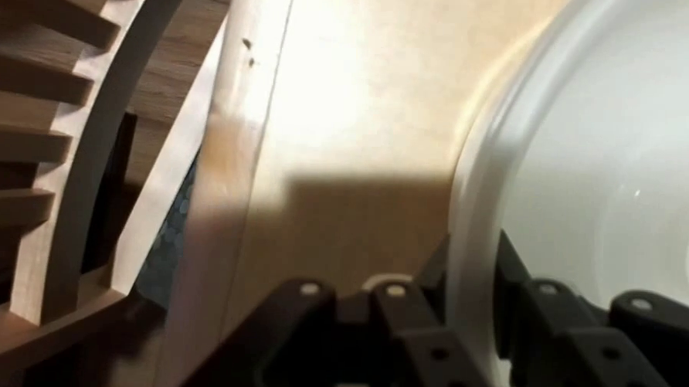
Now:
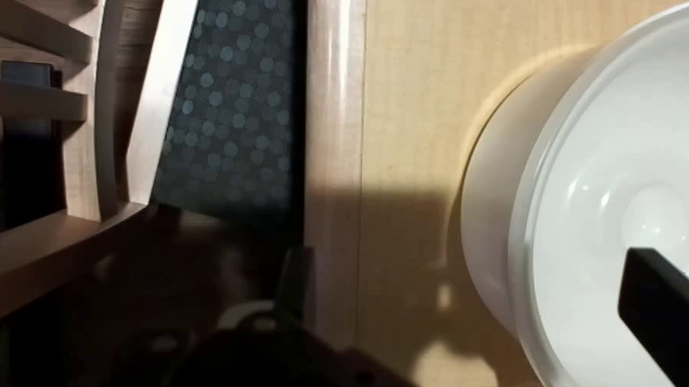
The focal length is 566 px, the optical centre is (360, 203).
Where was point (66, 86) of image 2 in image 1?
[36, 184]
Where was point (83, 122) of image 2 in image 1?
[43, 222]
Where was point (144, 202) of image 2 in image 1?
[125, 292]
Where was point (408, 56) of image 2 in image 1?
hidden
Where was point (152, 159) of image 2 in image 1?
[142, 250]
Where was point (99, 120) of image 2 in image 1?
[65, 217]
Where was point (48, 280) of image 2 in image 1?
out of view
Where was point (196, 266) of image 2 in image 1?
hidden
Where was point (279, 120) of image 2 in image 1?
hidden
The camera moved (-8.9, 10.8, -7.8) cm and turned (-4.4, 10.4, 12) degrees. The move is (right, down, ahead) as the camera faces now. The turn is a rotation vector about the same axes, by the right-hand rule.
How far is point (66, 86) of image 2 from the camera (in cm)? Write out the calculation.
In image 1: (36, 184)
Lens distortion: small
With the camera's turn undone = (36, 184) rotated by (4.4, -10.4, -12) degrees = (-119, 224)
Shift in x = -119 - 66 = -185 px
Pixels from centre = -119 - 360 = -479 px
Depth = (focal length * move right - pixels from centre * move ahead) / shift = (566 * (-8.9) - (-479) * (-7.8)) / (-185) = (-5037.4 - 3736.2) / (-185) = -8773.6 / (-185) = 47.4 cm
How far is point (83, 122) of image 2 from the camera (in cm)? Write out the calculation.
In image 1: (43, 222)
Lens distortion: small
With the camera's turn undone = (43, 222) rotated by (4.4, -10.4, -12) degrees = (-98, 264)
Shift in x = -98 - 83 = -181 px
Pixels from centre = -98 - 360 = -458 px
Depth = (focal length * move right - pixels from centre * move ahead) / shift = (566 * (-8.9) - (-458) * (-7.8)) / (-181) = (-5037.4 - 3572.4) / (-181) = -8609.8 / (-181) = 47.6 cm
